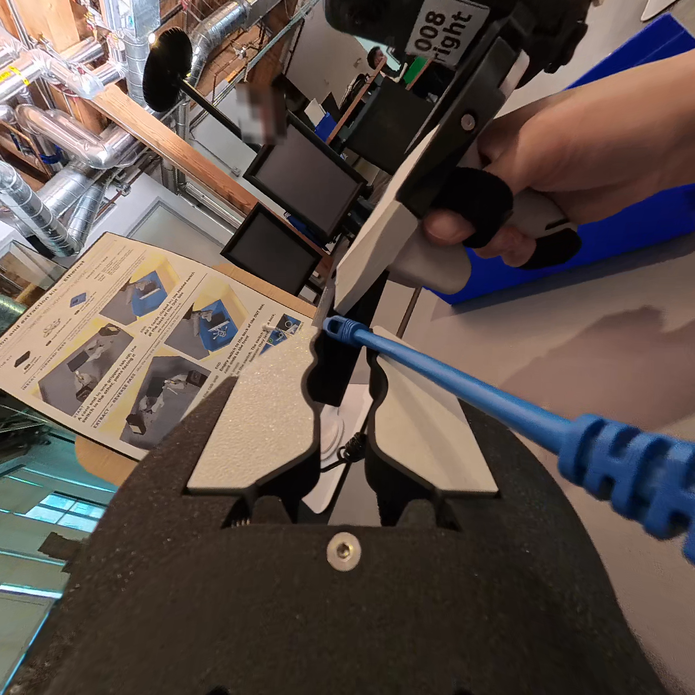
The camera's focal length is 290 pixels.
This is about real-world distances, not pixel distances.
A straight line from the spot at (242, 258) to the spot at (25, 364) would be 75.0 centimeters long.
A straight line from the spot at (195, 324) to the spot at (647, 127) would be 47.8 centimeters long.
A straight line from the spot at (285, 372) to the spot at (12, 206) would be 333.3 centimeters long.
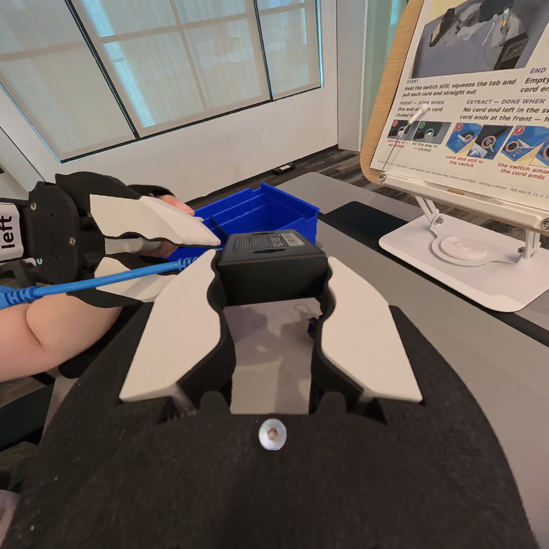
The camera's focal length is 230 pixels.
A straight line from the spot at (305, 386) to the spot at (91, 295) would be 24.1 centimeters long.
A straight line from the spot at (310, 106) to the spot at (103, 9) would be 210.3 centimeters long.
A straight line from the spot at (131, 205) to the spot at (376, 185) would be 249.1 centimeters long.
